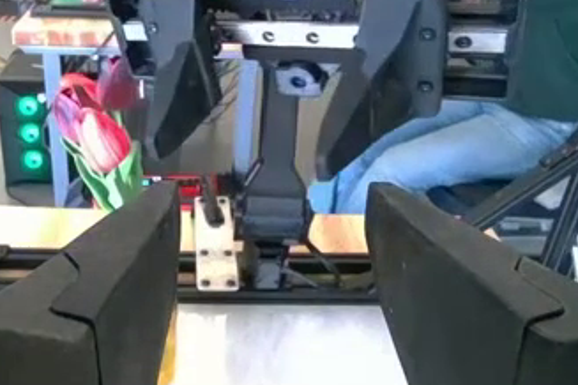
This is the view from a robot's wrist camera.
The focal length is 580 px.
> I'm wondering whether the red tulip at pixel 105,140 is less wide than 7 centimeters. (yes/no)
yes
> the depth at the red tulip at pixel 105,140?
roughly 40.0 centimeters
